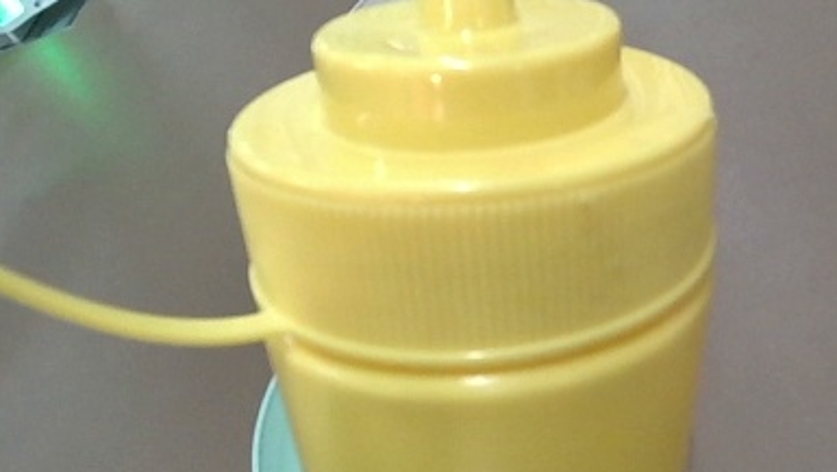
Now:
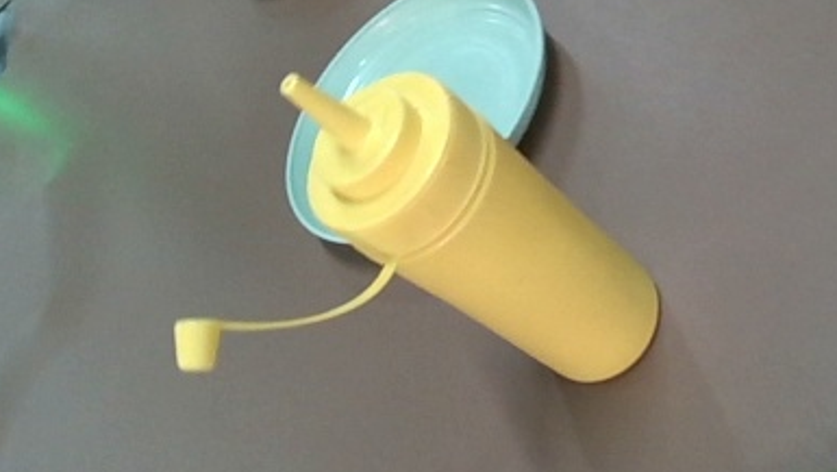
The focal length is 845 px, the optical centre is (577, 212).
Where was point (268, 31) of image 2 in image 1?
hidden
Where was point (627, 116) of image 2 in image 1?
out of view
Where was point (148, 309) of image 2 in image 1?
[41, 444]
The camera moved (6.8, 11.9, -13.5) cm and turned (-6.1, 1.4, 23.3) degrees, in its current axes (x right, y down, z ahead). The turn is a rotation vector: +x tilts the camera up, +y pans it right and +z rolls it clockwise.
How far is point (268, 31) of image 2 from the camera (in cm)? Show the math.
Match in image 1: hidden, so can't triangulate
Depth by eye ≈ 71.5 cm
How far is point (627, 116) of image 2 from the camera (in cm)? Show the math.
Match in image 1: out of view, so can't triangulate
Depth by eye ≈ 45.8 cm
